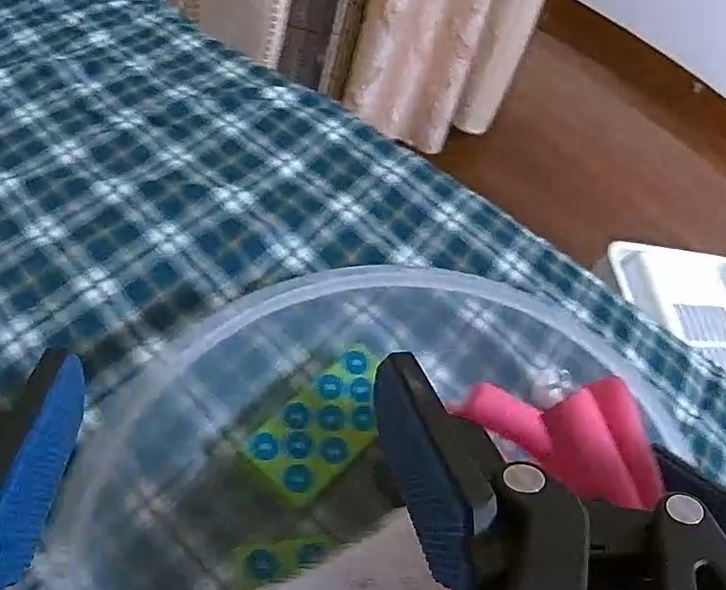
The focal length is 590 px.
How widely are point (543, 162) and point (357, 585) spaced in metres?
1.653

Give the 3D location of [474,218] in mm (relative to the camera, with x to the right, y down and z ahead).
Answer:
(57, -37, 295)

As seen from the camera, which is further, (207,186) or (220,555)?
(207,186)

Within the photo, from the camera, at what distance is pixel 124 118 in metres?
0.278

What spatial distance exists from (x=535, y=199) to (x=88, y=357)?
58.03 inches

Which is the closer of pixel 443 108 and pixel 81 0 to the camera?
pixel 81 0

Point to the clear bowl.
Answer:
(128, 419)

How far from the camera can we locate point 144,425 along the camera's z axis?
168 mm

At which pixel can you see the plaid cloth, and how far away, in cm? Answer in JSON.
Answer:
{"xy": [33, 209], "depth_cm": 23.1}

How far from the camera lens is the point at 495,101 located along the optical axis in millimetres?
1439

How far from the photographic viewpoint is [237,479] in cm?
19.5

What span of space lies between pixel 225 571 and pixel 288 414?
58 mm

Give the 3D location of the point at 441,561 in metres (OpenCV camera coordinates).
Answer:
(0.014, 0.042, 0.087)

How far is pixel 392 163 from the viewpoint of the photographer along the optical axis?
11.98 inches

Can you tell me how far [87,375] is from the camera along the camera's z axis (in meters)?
0.198

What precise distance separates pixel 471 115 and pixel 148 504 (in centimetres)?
141.8

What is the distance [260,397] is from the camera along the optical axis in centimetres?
21.4

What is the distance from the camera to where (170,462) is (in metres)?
0.190

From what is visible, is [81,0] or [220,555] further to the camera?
[81,0]
